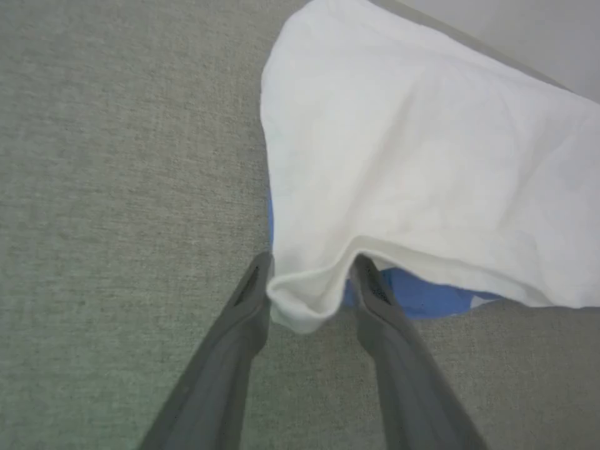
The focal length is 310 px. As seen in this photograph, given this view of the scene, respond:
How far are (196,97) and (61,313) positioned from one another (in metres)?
0.113

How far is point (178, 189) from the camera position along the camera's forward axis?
137 millimetres

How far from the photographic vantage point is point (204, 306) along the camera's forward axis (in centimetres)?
12.1

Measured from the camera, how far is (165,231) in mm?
130

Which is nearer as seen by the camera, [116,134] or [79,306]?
[79,306]

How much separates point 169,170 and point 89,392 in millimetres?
87

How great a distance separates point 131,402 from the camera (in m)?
0.103

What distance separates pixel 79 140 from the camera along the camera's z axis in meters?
0.134

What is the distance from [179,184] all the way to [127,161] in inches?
0.94

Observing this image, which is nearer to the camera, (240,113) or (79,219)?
(79,219)

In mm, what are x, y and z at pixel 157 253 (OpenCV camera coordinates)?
(-57, 11, 126)

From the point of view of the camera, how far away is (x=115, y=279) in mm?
118

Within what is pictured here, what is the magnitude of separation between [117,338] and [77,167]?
2.83 inches

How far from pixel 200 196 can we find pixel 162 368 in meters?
0.068

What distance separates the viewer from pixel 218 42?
0.184 metres

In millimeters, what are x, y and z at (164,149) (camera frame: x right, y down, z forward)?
(-62, -35, 144)

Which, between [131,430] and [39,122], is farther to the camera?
[39,122]

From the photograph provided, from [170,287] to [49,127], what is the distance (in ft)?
0.279

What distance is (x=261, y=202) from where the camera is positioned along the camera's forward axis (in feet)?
0.472

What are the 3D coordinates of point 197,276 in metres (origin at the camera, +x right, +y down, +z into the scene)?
(-0.041, 0.020, 0.126)

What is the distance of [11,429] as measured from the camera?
0.092 meters
